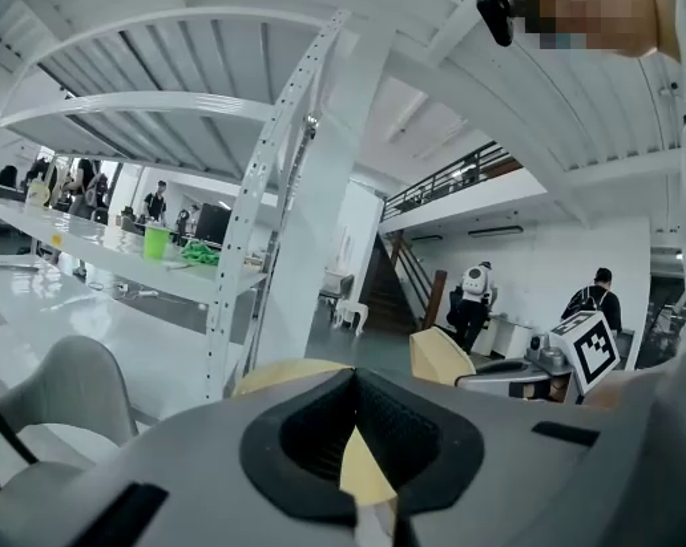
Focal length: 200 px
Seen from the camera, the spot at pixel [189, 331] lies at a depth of 35 in.
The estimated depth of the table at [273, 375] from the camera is 24 in.
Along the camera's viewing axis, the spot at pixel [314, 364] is 30 in out.
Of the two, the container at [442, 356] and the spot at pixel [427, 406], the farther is the container at [442, 356].
